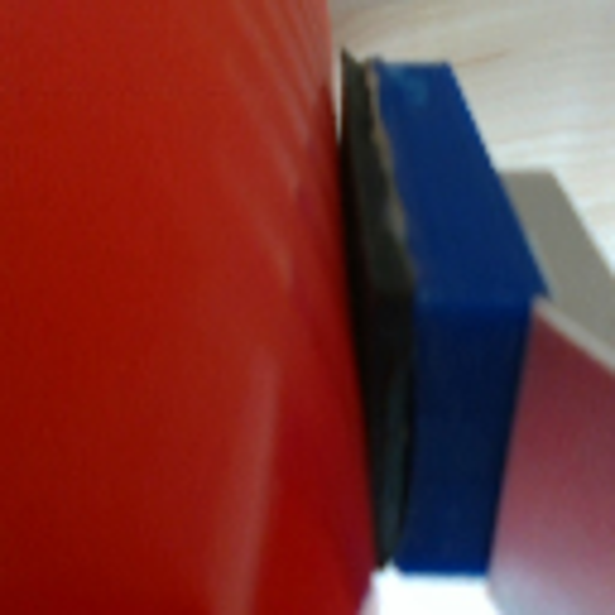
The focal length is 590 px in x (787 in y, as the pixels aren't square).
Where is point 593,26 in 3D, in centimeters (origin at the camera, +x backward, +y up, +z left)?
(-11.4, 4.0, -5.4)

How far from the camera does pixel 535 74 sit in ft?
0.386

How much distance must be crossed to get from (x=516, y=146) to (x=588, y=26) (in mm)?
21

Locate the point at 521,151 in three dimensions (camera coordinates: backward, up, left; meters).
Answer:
(-0.125, 0.024, -0.045)

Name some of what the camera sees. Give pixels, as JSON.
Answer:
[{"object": "red cup wall", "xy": [170, 314]}]

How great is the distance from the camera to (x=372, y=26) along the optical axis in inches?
4.41

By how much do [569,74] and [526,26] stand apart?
0.012 m

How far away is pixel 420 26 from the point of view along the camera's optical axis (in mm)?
112

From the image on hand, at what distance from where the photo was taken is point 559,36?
0.114 meters

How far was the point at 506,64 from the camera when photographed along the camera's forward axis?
11.7 cm

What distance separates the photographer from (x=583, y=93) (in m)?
0.120

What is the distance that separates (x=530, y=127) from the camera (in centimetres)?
12.3

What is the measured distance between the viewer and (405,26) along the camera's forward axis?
0.368ft
